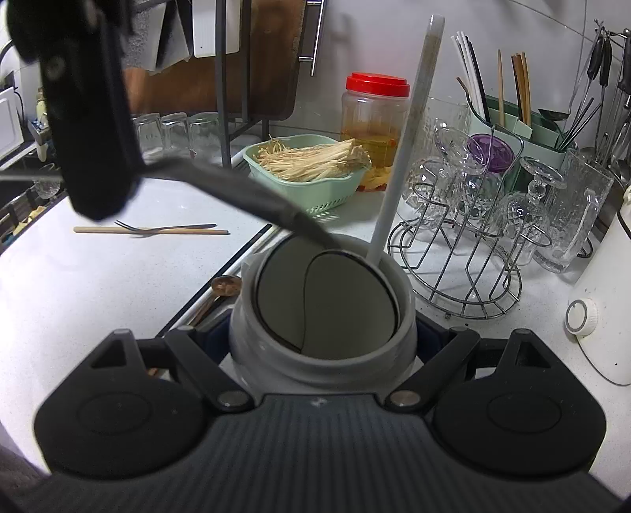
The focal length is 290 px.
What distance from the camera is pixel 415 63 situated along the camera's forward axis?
0.373 meters

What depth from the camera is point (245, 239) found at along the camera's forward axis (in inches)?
12.39

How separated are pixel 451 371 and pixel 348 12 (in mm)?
481

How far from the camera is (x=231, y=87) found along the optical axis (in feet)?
1.271

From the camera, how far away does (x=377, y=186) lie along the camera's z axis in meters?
0.415

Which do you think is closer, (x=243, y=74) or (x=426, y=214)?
(x=426, y=214)

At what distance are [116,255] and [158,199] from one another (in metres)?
0.119

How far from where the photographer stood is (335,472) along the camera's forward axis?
3.6 centimetres

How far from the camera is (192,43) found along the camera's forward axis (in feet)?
0.975

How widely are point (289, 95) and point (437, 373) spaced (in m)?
0.415

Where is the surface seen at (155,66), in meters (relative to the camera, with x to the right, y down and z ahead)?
(-0.242, -0.260, 0.324)

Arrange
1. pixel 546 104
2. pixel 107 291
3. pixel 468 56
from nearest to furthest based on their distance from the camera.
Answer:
pixel 107 291, pixel 468 56, pixel 546 104

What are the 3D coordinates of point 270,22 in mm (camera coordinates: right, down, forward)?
(-74, -332, 345)

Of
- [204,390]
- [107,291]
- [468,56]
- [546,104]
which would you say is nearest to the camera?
[204,390]

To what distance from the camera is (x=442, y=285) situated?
277 mm

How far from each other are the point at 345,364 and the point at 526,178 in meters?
0.291

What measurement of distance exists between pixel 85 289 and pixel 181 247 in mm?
123

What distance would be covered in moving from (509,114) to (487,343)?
0.409m

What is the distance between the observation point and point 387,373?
8.3 centimetres

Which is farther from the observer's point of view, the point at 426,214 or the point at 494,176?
the point at 426,214

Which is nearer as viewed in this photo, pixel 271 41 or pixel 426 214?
pixel 426 214

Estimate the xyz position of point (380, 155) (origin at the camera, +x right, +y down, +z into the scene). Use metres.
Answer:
(0.085, -0.121, 0.388)

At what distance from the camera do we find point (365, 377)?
81 millimetres
